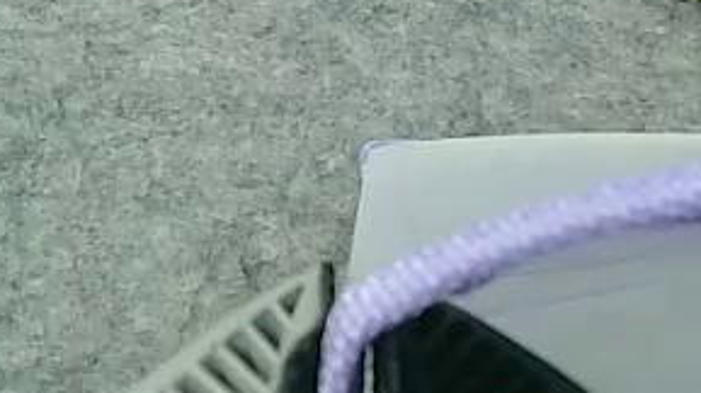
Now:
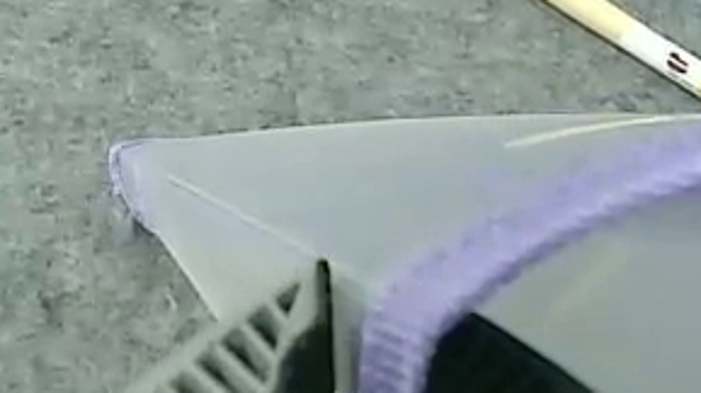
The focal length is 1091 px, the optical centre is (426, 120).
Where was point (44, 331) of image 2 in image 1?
[244, 293]
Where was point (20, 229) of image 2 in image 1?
[223, 201]
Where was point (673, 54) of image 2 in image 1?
out of view
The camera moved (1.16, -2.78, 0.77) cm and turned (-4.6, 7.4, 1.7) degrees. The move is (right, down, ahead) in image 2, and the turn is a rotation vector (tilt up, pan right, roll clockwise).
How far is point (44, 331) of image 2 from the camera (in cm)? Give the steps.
In image 1: (244, 293)
Lens distortion: small
Corrected for the turn = (244, 293) rotated by (4.6, -7.4, -1.7) degrees = (102, 215)
Parallax in y = 215 - 331 = -116 px
Pixels from centre = 215 - 120 = 95 px
Depth = (focal length * move down - pixels from centre * move ahead) / parallax = (1091 * (-2.78) - 95 * 0.77) / (-116) = (-3032.98 - 73.15) / (-116) = -3106.13 / (-116) = 26.8 cm
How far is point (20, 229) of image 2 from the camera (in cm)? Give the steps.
In image 1: (223, 201)
Lens distortion: small
Corrected for the turn = (223, 201) rotated by (4.6, -7.4, -1.7) degrees = (75, 123)
Parallax in y = 123 - 229 = -106 px
Pixels from centre = 123 - 120 = 3 px
Depth = (focal length * move down - pixels from centre * move ahead) / parallax = (1091 * (-2.78) - 3 * 0.77) / (-106) = (-3032.98 - 2.31) / (-106) = -3035.29 / (-106) = 28.6 cm
